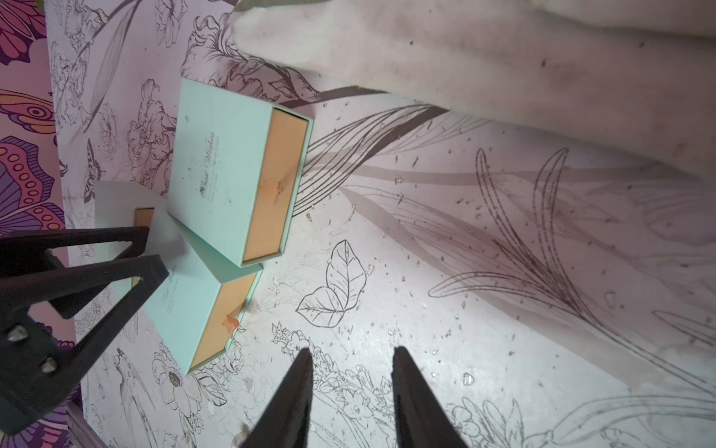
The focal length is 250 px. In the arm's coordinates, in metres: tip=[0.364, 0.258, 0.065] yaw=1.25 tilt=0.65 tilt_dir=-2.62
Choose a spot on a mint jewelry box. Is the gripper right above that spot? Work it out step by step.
Mint jewelry box: pixel (242, 139)
Where the gripper would land: (401, 311)
Error right in the image ~ -0.083 m
Error up in the image ~ 0.091 m
Image right, in the arm's axes = (cos(yaw), sin(yaw)) = (cos(1.25), sin(1.25)) = (0.315, 0.949)
Image up, in the arm's axes = (-sin(yaw), cos(yaw)) = (-0.949, 0.315)
Move = error right * image right + error up * image up = -0.083 * (0.315, 0.949) + 0.091 * (-0.949, 0.315) = (-0.113, -0.050) m
Target = tip + move = (0.364, 0.258) + (-0.113, -0.050) = (0.251, 0.208) m
Length of the move = sqrt((-0.113)**2 + (-0.050)**2) = 0.124 m
Lined up (within 0.02 m)? 0.124 >= 0.02, so no
